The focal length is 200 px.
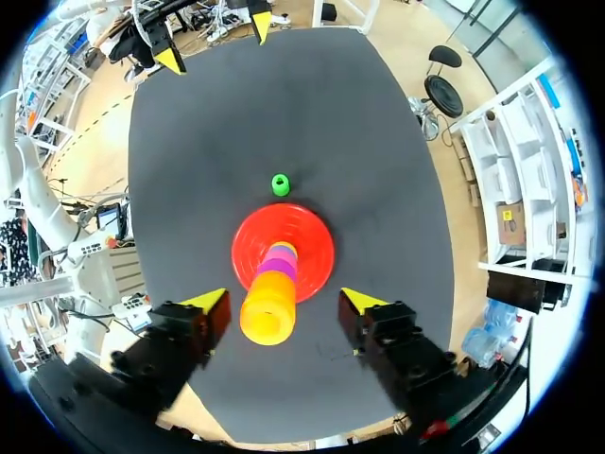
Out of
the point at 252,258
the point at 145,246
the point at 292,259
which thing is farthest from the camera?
the point at 145,246

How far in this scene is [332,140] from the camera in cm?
34.7

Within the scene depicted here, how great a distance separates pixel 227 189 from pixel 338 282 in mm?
260

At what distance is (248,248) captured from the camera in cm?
31.6

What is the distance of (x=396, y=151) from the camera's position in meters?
0.347

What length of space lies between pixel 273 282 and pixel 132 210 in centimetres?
41.1

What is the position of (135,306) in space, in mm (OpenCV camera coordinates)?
(-434, 241, 394)

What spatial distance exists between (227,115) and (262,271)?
1.109ft

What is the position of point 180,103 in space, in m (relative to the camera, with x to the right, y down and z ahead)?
(-0.255, -0.270, 0.351)

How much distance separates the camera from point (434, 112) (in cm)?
110.9

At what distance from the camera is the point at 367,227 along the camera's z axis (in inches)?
13.47

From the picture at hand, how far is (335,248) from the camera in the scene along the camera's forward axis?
34.1cm

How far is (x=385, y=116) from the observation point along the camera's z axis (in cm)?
34.9

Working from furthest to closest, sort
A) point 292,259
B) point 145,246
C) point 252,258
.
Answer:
point 145,246, point 252,258, point 292,259

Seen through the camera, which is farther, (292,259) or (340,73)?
(340,73)

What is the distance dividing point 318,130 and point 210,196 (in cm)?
23.5

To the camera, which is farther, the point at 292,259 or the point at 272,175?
the point at 272,175

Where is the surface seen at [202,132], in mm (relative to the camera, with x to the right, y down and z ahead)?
(-177, -177, 347)

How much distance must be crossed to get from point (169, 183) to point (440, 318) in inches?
26.43

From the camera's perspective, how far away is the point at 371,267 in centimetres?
34.0

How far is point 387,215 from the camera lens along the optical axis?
34.3 centimetres

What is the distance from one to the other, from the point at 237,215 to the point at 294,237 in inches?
4.26

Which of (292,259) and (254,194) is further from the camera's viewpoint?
(254,194)
